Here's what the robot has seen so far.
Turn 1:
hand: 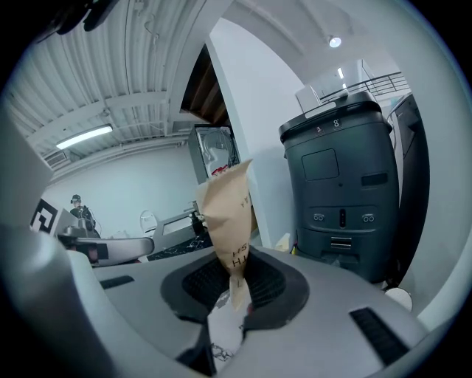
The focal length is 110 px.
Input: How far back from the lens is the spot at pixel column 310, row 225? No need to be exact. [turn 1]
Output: 0.5 m
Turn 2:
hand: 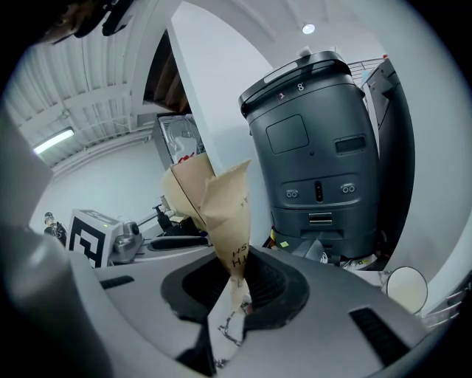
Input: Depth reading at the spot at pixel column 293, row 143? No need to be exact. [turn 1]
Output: 0.5 m
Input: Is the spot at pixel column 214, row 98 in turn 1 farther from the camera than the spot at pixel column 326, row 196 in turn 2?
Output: yes
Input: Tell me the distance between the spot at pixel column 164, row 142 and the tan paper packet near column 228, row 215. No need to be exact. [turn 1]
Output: 3.3 m
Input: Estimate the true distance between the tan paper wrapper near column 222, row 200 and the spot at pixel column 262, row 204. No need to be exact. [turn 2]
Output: 0.8 m
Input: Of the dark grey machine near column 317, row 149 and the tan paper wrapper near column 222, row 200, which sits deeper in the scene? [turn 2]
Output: the dark grey machine
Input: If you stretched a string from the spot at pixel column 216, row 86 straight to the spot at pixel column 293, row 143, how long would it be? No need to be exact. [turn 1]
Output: 1.7 m
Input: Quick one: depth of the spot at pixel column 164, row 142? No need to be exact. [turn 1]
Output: 2.5 m
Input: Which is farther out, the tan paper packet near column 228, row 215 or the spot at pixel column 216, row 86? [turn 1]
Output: the spot at pixel column 216, row 86
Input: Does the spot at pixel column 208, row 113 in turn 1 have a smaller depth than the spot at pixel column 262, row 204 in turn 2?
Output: no
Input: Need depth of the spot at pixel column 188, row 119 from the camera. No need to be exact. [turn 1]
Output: 2.1 m
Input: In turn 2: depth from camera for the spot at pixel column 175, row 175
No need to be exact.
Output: 0.5 m
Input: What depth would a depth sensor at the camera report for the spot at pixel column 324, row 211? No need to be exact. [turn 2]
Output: 0.4 m
